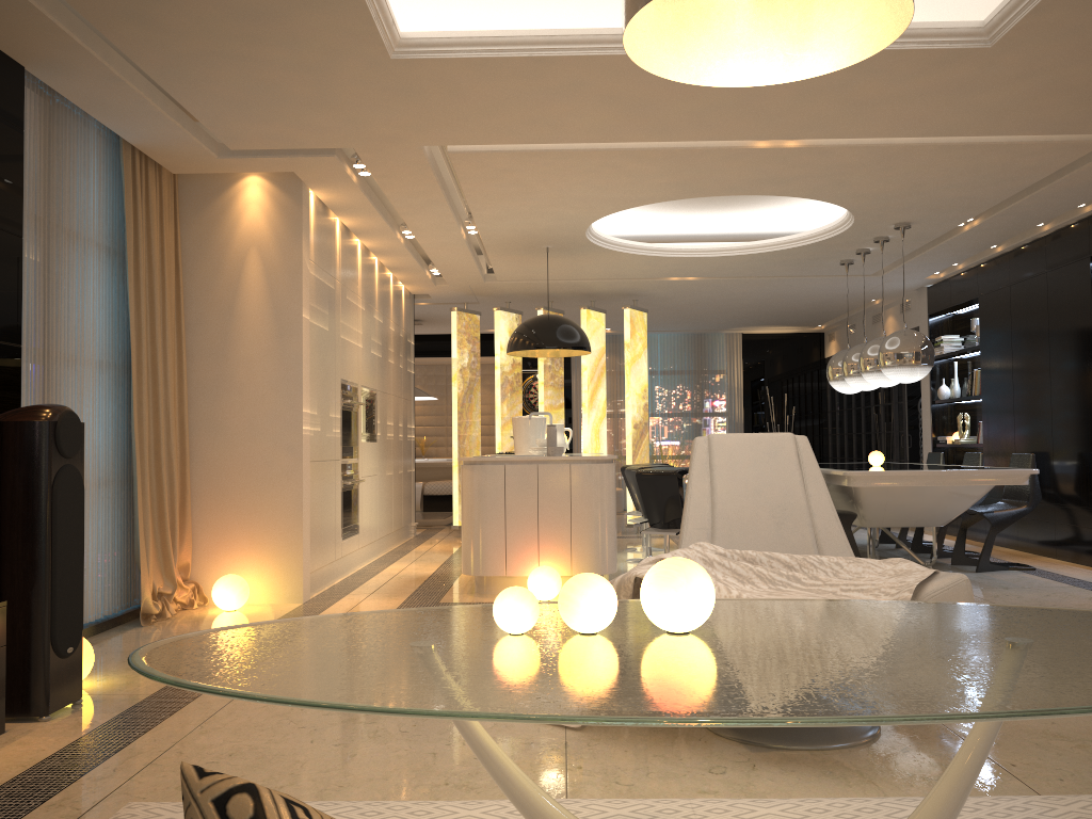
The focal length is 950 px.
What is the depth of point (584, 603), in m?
1.769
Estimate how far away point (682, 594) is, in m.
1.753
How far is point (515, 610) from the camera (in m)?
1.783
